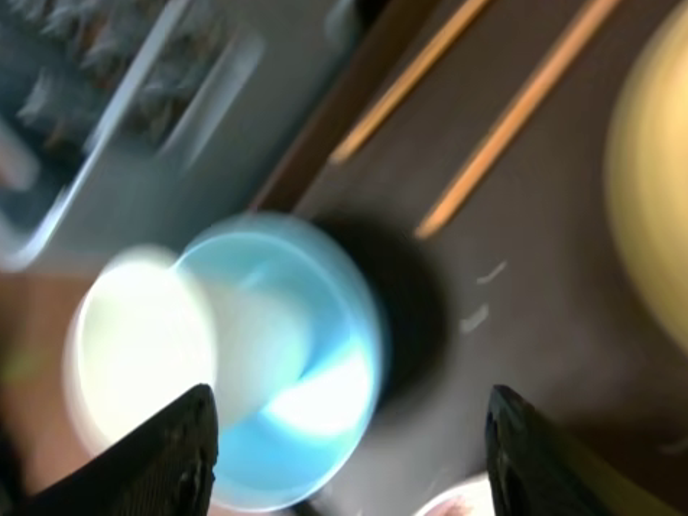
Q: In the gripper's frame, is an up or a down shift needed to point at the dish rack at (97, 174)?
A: Up
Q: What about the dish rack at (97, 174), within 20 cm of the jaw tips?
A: Yes
